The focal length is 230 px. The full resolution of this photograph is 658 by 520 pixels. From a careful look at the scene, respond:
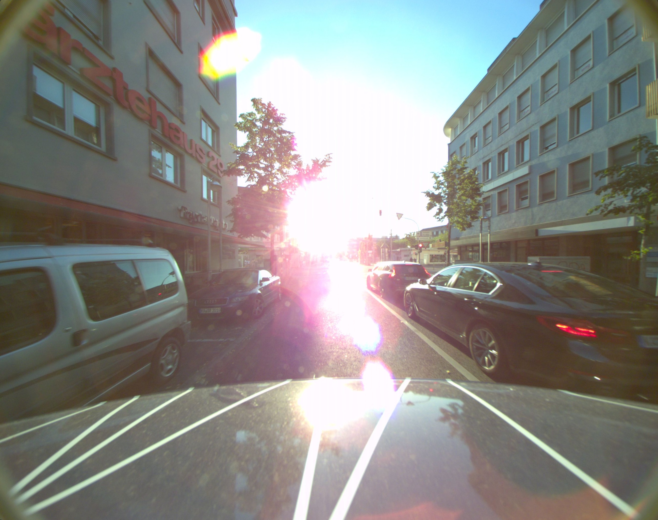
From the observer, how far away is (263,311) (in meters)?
6.39

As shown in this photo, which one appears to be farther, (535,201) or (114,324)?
(535,201)

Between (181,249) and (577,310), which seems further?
(181,249)

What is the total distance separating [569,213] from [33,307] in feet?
62.9

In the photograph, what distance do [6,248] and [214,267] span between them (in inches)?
328

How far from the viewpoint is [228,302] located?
18.0 feet

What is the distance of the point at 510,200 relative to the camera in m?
16.9

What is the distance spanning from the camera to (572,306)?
2.73 m

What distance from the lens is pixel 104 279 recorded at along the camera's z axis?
7.49 ft

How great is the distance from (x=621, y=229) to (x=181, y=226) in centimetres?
1824

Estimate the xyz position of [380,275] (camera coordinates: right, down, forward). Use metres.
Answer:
(2.05, 0.53, 9.53)

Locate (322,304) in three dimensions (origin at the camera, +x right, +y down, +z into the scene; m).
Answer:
(-0.29, 1.58, 8.70)

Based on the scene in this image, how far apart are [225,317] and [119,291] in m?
3.13

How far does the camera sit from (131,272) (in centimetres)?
265

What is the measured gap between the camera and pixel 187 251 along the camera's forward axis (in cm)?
1114

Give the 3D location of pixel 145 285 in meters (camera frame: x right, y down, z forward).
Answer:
(-2.25, 0.28, 2.82)

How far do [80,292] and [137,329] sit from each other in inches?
25.7

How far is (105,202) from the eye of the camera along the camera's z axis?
6837 millimetres

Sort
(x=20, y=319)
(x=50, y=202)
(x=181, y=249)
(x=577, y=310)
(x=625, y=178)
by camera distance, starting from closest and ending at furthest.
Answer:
(x=20, y=319), (x=577, y=310), (x=50, y=202), (x=625, y=178), (x=181, y=249)

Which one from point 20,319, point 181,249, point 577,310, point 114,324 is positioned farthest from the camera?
point 181,249

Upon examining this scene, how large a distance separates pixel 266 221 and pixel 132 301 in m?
10.2

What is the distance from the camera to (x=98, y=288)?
2.21 m

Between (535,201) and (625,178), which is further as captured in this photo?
(535,201)
